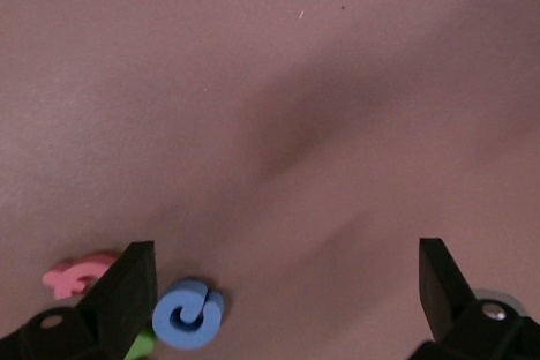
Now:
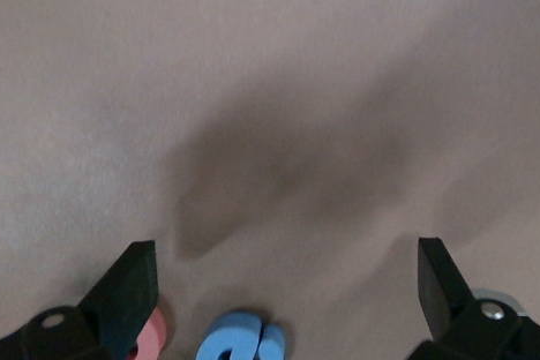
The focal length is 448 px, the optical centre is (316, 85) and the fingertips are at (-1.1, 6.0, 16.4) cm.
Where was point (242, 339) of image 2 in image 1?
[191, 300]
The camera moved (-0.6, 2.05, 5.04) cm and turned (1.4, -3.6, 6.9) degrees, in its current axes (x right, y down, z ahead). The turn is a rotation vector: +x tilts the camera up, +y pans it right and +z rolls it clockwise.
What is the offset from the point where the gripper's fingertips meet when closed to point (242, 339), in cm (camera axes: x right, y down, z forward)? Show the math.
Same point in image 1: (191, 300)
Lens distortion: small
Without the rotation = (191, 300) rotated by (-1.4, 3.6, -6.9) degrees = (247, 322)
Shift in y = 322 - 339 = -17 px
Pixels from centre = 322 - 85 = 237 px
Depth = (focal length * move down - pixels from centre * move ahead) / shift = (448 * 2.05 - 237 * 5.04) / (-17) = (918.4 - 1194.48) / (-17) = -276.08 / (-17) = 16.2 cm
Right of the camera = (x - centre x) * depth / focal length = (242 - 316) * 16.2 / 448 = -2.7 cm
Down from the camera = (y - centre y) * depth / focal length = (339 - 85) * 16.2 / 448 = 9.2 cm
From the fingertips = (right, down, depth) - fingertips = (-2.7, 9.2, 16.2) - (-1.1, 6.0, 16.4) = (-1.6, 3.2, -0.2) cm
Between the fingers? no
